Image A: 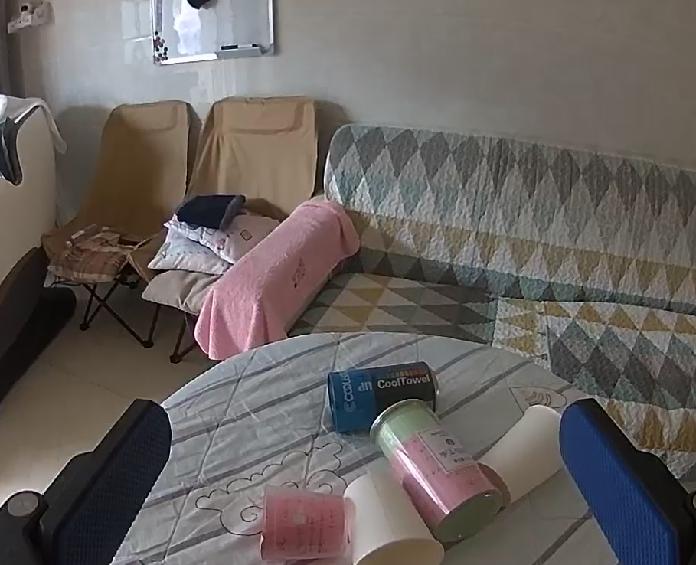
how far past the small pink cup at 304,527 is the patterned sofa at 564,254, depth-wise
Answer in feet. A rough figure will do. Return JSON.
{"estimate_ft": 3}

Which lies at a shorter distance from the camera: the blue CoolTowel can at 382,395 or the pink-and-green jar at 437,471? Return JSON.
{"estimate": "pink-and-green jar"}

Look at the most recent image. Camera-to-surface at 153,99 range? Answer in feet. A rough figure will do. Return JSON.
{"estimate_ft": 6}

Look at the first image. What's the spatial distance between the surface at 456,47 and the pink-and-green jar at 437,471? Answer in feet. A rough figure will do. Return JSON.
{"estimate_ft": 5}

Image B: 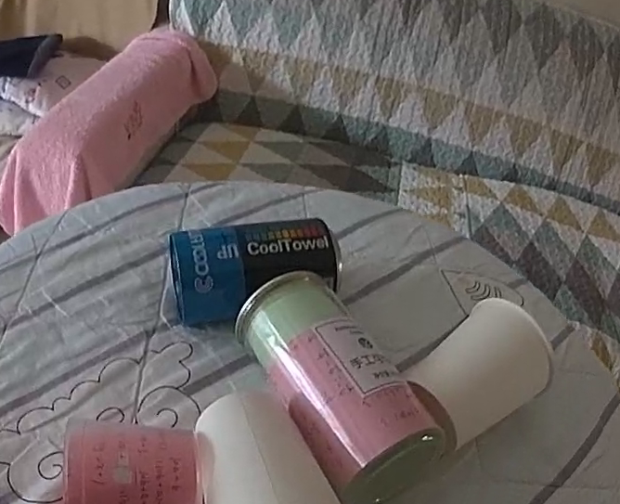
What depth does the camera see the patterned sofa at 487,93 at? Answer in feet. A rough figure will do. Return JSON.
{"estimate_ft": 4}

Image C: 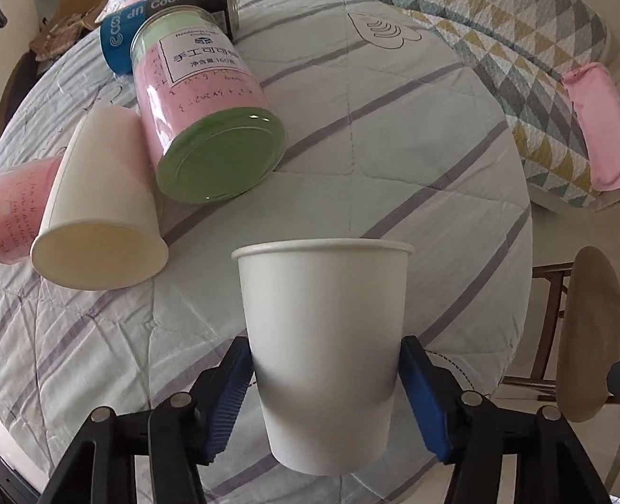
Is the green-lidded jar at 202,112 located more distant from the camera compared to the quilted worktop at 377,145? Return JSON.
{"estimate": false}

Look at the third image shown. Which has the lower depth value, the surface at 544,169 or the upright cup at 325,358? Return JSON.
{"estimate": "upright cup at 325,358"}

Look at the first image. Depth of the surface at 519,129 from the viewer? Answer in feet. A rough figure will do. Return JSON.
{"estimate_ft": 5}

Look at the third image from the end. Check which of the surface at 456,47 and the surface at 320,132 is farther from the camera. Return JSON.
{"estimate": "surface at 320,132"}

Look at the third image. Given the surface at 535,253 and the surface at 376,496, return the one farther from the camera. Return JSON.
{"estimate": "surface at 535,253"}

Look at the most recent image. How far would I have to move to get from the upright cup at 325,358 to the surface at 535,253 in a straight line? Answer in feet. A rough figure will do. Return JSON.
{"estimate_ft": 4}

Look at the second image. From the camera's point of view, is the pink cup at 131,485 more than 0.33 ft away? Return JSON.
{"estimate": true}

